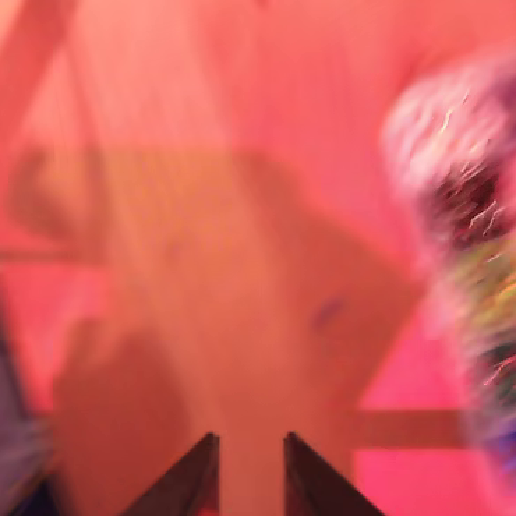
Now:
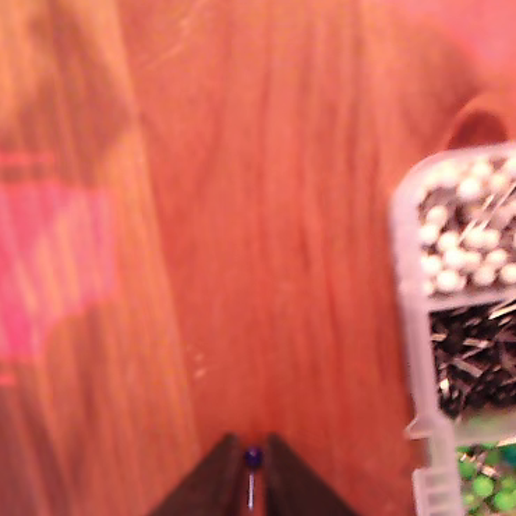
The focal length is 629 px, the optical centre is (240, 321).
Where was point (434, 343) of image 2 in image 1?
[426, 213]
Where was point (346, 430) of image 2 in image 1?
[383, 286]
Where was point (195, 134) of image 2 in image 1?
[253, 119]
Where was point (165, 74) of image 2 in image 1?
[229, 87]
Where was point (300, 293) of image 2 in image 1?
[336, 204]
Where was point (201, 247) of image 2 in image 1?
[269, 186]
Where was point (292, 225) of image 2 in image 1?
[322, 162]
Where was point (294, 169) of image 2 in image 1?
[318, 128]
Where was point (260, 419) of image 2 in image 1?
[326, 289]
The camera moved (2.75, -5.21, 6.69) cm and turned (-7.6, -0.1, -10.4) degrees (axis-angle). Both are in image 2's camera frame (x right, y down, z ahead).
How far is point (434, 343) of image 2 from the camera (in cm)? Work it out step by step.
Same point in image 1: (426, 213)
Lens distortion: small
Corrected for the turn = (426, 213) rotated by (7.6, 0.1, 10.4) degrees = (457, 162)
Disparity in y = 162 - 343 = -181 px
Pixels from centre = 162 - 321 = -159 px
Depth = (focal length * move down - pixels from centre * move ahead) / disparity = (629 * (-5.21) - (-159) * 6.69) / (-181) = (-3277.09 - (-1063.71)) / (-181) = -2213.38 / (-181) = 12.2 cm
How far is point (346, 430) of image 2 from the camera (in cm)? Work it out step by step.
Same point in image 1: (383, 286)
Lens distortion: small
Corrected for the turn = (383, 286) rotated by (7.6, 0.1, 10.4) degrees = (398, 229)
Disparity in y = 229 - 430 = -201 px
Pixels from centre = 229 - 321 = -92 px
Depth = (focal length * move down - pixels from centre * move ahead) / disparity = (629 * (-5.21) - (-92) * 6.69) / (-201) = (-3277.09 - (-615.48)) / (-201) = -2661.61 / (-201) = 13.2 cm
